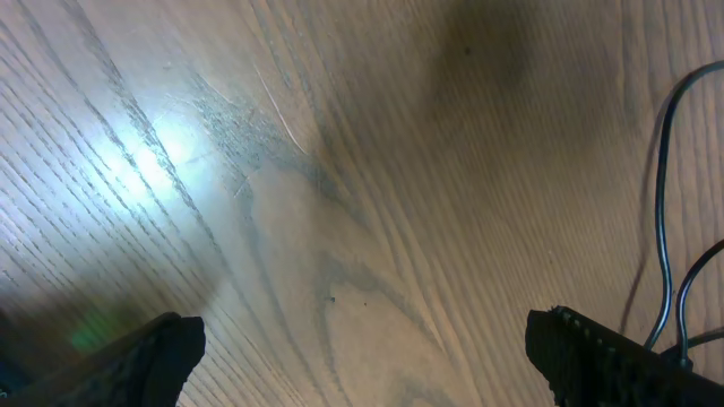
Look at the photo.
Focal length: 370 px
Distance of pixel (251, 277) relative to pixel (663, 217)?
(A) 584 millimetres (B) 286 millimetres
B

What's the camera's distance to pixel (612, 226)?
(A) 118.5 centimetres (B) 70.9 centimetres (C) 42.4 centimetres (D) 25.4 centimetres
D

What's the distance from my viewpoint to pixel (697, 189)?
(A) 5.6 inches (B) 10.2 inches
B

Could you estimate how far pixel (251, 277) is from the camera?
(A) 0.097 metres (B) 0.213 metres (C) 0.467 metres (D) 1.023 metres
B

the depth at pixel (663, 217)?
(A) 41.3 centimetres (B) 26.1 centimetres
B

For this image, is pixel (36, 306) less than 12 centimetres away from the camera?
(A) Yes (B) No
B

